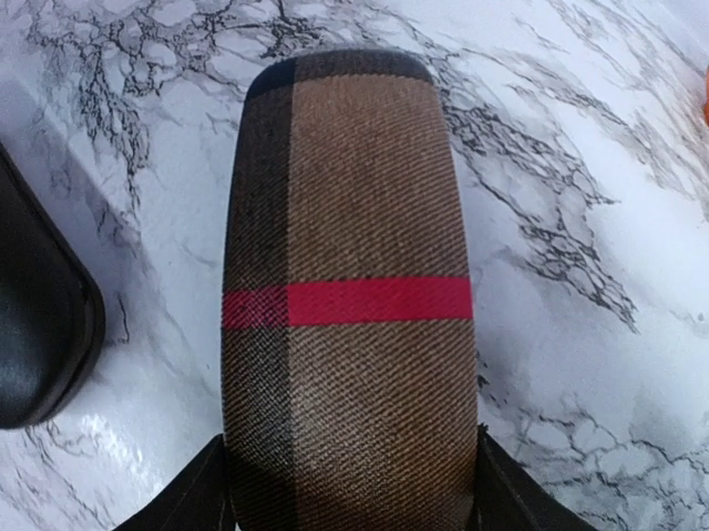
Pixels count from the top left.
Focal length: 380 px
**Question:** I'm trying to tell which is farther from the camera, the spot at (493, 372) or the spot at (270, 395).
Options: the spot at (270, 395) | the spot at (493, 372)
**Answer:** the spot at (493, 372)

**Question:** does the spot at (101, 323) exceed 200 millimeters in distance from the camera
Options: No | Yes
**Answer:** No

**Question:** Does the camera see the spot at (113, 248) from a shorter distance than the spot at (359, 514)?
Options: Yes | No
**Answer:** No

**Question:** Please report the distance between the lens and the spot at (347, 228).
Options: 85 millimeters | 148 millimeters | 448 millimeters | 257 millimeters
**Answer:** 85 millimeters

